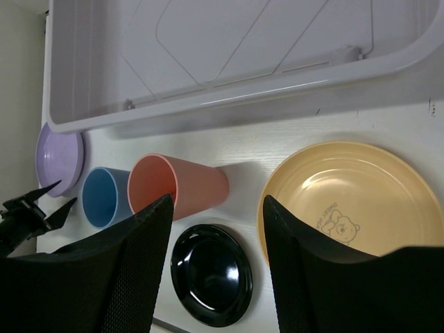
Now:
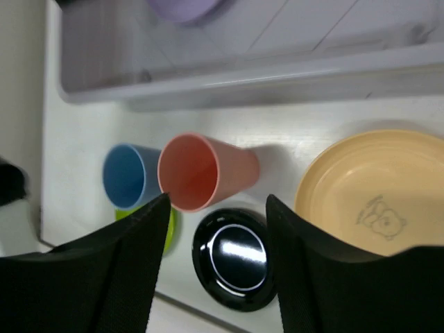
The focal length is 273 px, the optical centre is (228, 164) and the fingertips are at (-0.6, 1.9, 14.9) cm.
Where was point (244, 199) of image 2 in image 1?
[216, 215]
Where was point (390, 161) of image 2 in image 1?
[341, 171]
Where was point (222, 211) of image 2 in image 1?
[196, 228]
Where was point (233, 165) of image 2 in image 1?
[201, 183]
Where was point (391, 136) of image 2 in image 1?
[338, 147]
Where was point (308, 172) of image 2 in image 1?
[268, 184]
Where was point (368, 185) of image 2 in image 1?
[323, 194]
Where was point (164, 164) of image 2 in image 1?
[133, 184]
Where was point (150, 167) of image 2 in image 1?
[122, 188]
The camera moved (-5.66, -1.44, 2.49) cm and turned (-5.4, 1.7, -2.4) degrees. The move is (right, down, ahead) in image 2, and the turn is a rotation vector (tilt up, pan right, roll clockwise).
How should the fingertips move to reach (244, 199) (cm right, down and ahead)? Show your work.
Same point in image 1: (216, 215)
Lens distortion: small
With the camera's turn undone = (216, 215) rotated by (5.4, -1.7, 2.4) degrees = (207, 188)
Parallax in x = 207 − 244 = -37 px
Pixels from centre = 207 − 228 = -21 px
Depth = (focal length × move right − pixels from centre × move ahead) ÷ parallax = (273 × (-5.66) − (-21) × 2.49) ÷ (-37) = (-1545.18 − (-52.29)) ÷ (-37) = -1492.89 ÷ (-37) = 40.3 cm
Right of the camera = (x − centre x) × depth ÷ focal length = (244 − 228) × 40.3 ÷ 273 = 2.4 cm
Down from the camera = (y − centre y) × depth ÷ focal length = (199 − 164) × 40.3 ÷ 273 = 5.2 cm
From the fingertips = (right, down, depth) − fingertips = (2.4, 5.2, 40.3) − (-0.6, 1.9, 14.9) = (3.0, 3.3, 25.4) cm
Between the fingers? no
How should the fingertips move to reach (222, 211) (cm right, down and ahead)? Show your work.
Same point in image 1: (196, 228)
Lens distortion: small
With the camera's turn undone = (196, 228) rotated by (5.4, -1.7, 2.4) degrees = (186, 200)
Parallax in x = 186 − 222 = -36 px
Pixels from centre = 186 − 228 = -42 px
Depth = (focal length × move right − pixels from centre × move ahead) ÷ parallax = (273 × (-5.66) − (-42) × 2.49) ÷ (-36) = (-1545.18 − (-104.58)) ÷ (-36) = -1440.6 ÷ (-36) = 40.0 cm
Right of the camera = (x − centre x) × depth ÷ focal length = (222 − 228) × 40.0 ÷ 273 = -0.9 cm
Down from the camera = (y − centre y) × depth ÷ focal length = (211 − 164) × 40.0 ÷ 273 = 6.9 cm
From the fingertips = (right, down, depth) − fingertips = (-0.9, 6.9, 40.0) − (-0.6, 1.9, 14.9) = (-0.3, 5.0, 25.1) cm
Between the fingers? no
